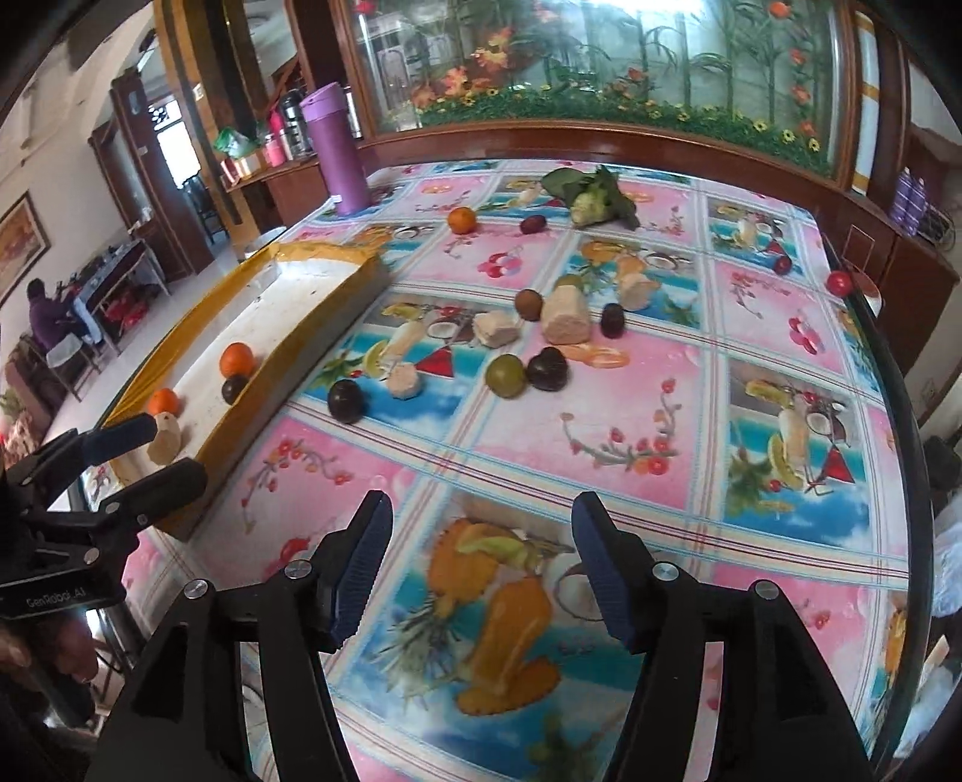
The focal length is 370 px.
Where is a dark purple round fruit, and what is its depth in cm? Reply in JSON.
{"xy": [228, 389], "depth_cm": 24.7}
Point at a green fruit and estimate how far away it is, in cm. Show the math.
Pixel: (505, 378)
Endpoints: (493, 360), (520, 392)
Size in pixels = √((520 − 493)² + (392 − 360)²) = 42 px
True size ≈ 2.5 cm
Depth = focal length × true size / size in pixels = 370 × 2.5 / 42 = 22.0 cm
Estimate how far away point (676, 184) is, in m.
0.379
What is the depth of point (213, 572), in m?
0.170
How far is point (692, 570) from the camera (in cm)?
14.3
